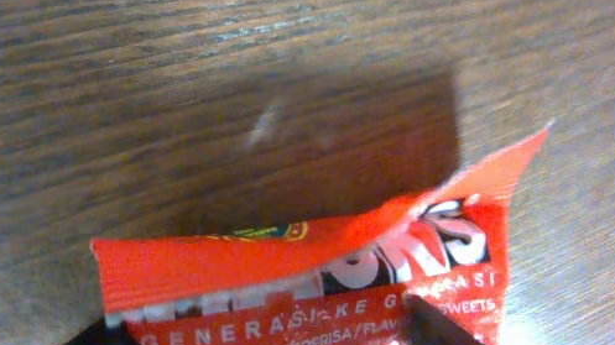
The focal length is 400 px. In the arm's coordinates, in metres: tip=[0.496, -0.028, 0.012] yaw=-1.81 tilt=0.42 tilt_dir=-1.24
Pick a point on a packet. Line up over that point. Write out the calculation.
Packet: at (259, 309)
Spot straight below the gripper: (272, 315)
Offset right in the picture ≈ -0.008 m
Offset up in the picture ≈ 0.010 m
Picture right, in the arm's axes = (cos(yaw), sin(yaw)) = (cos(-1.81), sin(-1.81)) = (-0.237, -0.972)
Picture up, in the arm's axes = (-sin(yaw), cos(yaw)) = (0.972, -0.237)
Move = offset right * picture right + offset up * picture up = -0.008 * (-0.237, -0.972) + 0.010 * (0.972, -0.237) = (0.012, 0.005) m
Target = tip + move = (0.496, -0.028) + (0.012, 0.005) = (0.508, -0.023) m
Distance to move = sqrt(0.012^2 + 0.005^2) = 0.013 m
Lined up before moving (within 0.02 m)? 0.013 < 0.02, so yes
